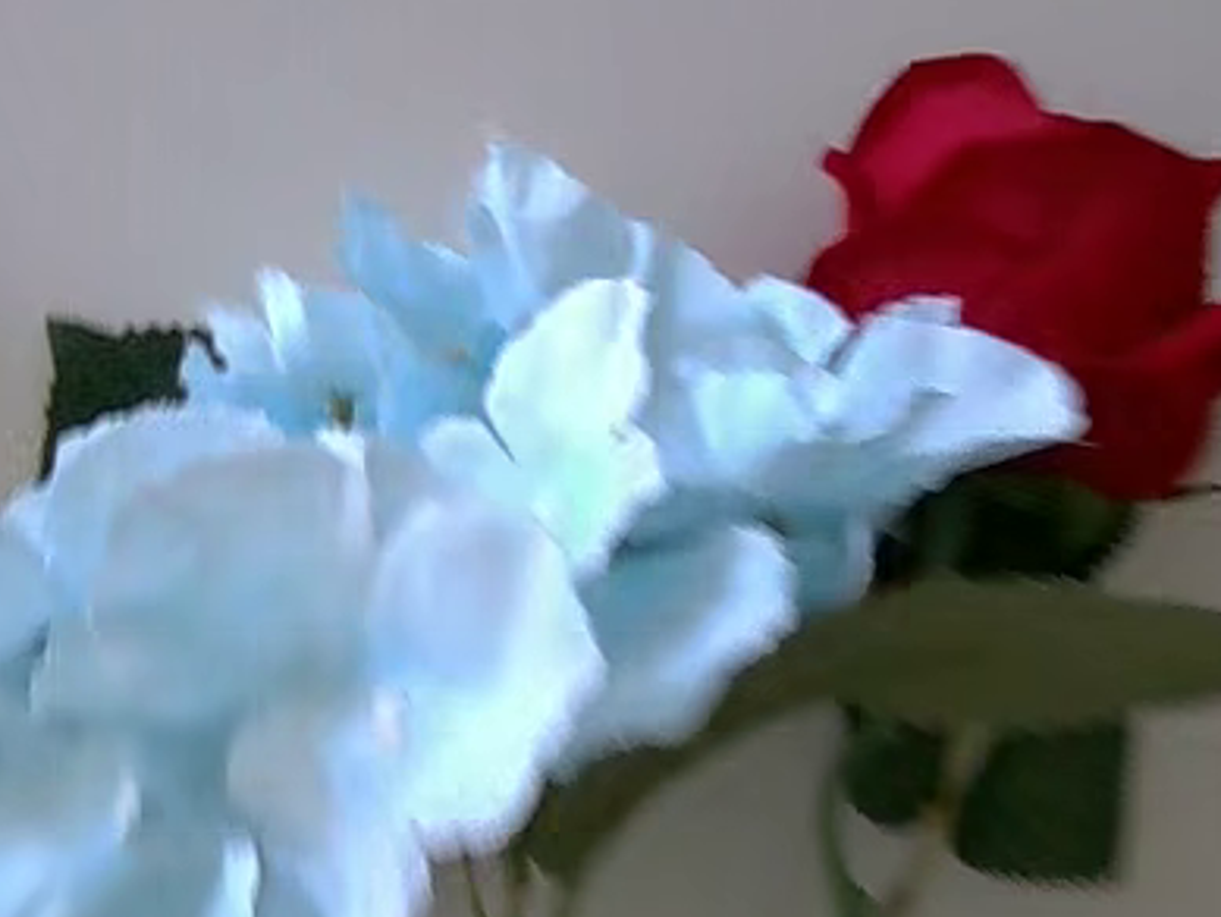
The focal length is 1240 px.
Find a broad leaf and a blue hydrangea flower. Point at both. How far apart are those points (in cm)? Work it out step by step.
Broad leaf: pixel (1024, 808), depth: about 21.4 cm
Blue hydrangea flower: pixel (183, 739), depth: about 13.6 cm
Gap across the image: about 12.1 cm
Depth gap = 21.4 - 13.6 = 7.8 cm
Straight-line distance = sqrt(gap across the image^2 + depth gap^2) = sqrt(12.1^2 + 7.8^2) = 14.4 cm
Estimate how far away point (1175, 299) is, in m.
0.191
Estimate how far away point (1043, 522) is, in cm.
20.7
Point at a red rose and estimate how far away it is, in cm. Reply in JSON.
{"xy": [1093, 249], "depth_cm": 18.6}
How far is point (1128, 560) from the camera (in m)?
0.252
